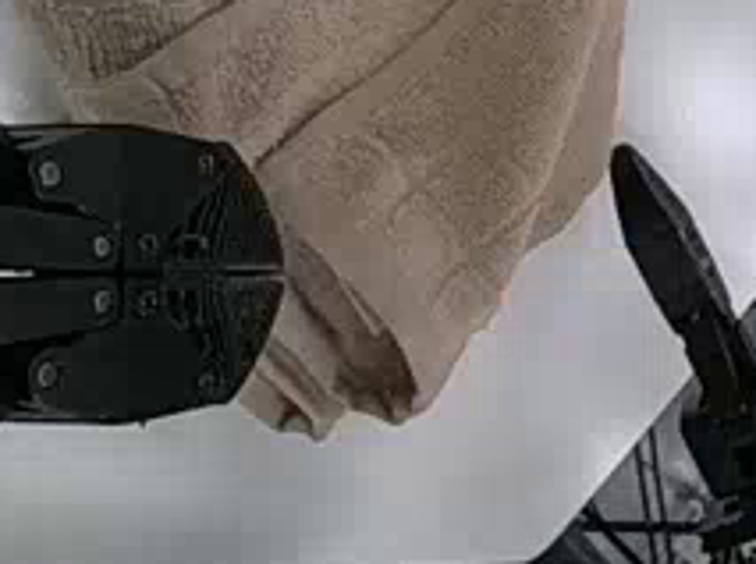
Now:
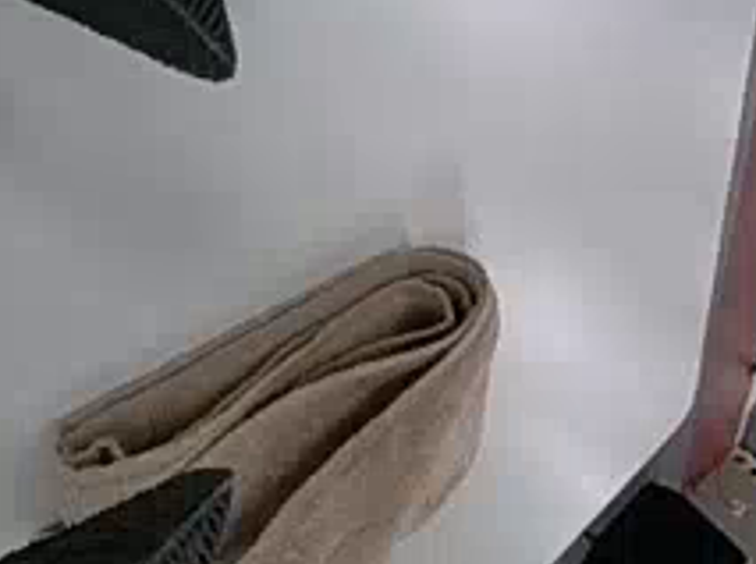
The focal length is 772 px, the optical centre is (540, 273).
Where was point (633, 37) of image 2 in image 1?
out of view
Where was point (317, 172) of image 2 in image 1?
out of view
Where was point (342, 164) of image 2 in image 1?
out of view
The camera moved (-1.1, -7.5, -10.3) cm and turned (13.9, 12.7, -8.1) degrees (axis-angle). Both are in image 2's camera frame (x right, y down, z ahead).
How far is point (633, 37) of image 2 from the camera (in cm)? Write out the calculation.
Match in image 1: out of view, so can't triangulate
Depth by eye ≈ 40.2 cm
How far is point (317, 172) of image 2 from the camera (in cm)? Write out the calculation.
Match in image 1: out of view, so can't triangulate
Depth by eye ≈ 29.3 cm
